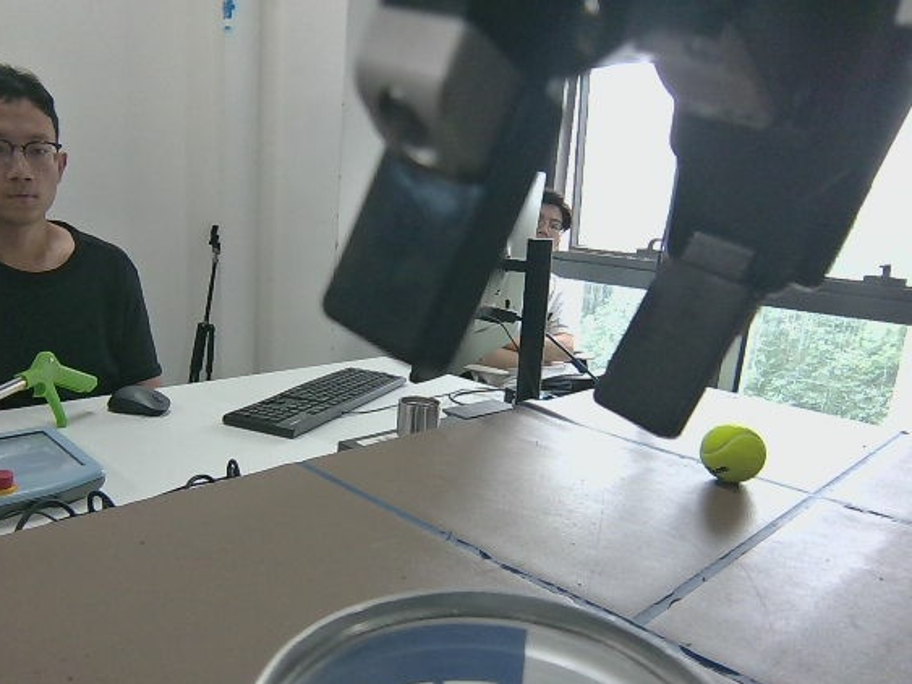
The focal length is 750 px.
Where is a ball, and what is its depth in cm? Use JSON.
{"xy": [734, 453], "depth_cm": 81.9}
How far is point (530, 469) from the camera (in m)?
0.85
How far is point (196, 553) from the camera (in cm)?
61.0
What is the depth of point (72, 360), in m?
1.34
